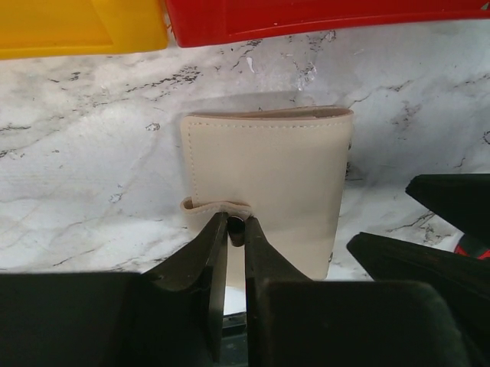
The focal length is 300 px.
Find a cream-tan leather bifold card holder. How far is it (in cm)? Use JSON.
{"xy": [283, 183], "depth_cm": 14.5}
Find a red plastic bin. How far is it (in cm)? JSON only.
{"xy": [322, 14], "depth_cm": 8.8}
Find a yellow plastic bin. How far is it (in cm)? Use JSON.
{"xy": [76, 26], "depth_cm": 8.0}
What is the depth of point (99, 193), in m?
0.149
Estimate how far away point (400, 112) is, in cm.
15.3
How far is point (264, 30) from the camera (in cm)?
8.9
